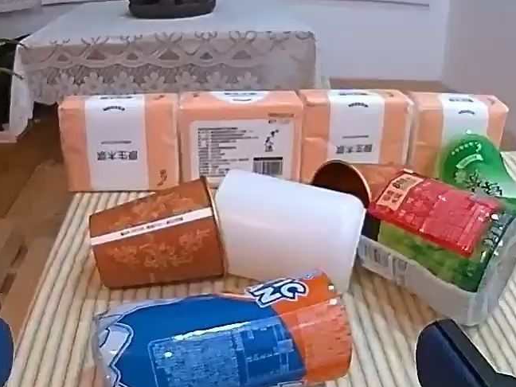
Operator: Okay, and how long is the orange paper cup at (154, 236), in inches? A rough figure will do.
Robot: 3 in
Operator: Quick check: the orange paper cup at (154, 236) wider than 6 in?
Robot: no
